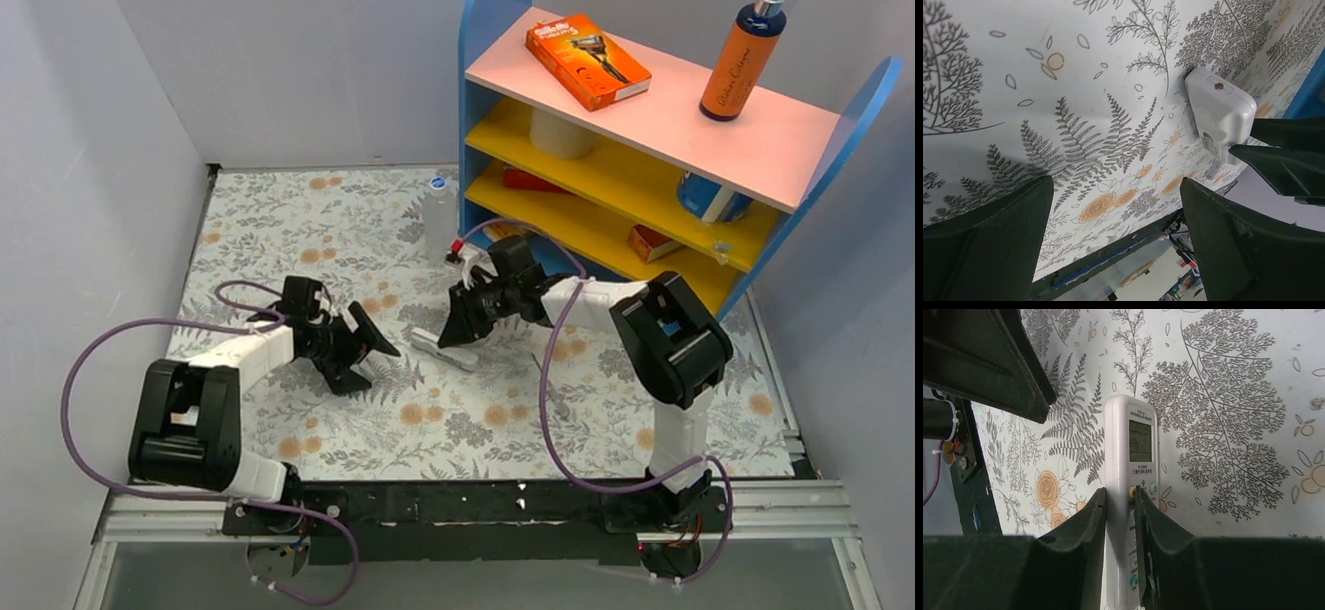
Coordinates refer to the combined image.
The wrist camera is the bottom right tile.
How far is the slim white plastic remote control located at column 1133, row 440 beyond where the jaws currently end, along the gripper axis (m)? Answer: Something like 0.024 m.
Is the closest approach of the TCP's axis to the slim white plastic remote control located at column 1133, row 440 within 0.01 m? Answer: Nope
